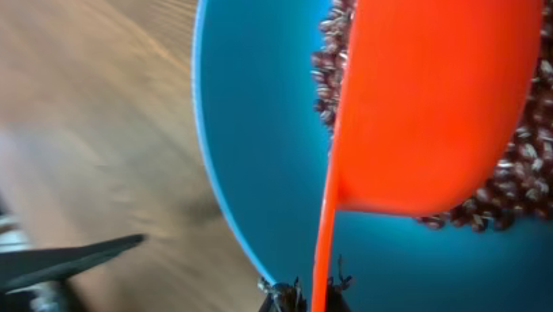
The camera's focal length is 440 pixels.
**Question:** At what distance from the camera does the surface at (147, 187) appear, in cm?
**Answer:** Approx. 42.8 cm

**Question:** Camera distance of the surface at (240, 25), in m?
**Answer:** Approx. 0.181 m

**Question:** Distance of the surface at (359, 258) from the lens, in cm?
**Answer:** Approx. 17.8 cm

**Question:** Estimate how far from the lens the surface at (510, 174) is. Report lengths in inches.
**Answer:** Approx. 5.8 in

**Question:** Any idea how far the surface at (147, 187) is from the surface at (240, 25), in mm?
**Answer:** Approx. 282 mm

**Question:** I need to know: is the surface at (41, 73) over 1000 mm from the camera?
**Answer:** No

